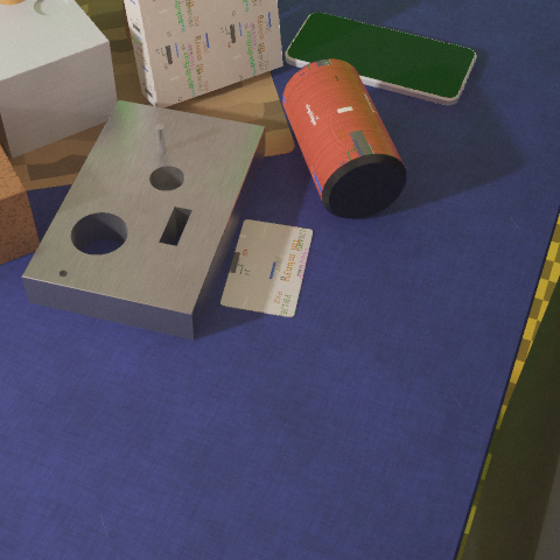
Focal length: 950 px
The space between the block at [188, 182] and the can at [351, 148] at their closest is 21 mm.
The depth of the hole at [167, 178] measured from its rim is 17 mm.
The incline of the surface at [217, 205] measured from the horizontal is 0°.
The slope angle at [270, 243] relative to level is 0°.
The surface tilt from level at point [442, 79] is 0°.
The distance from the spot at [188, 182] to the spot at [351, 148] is 125 mm.
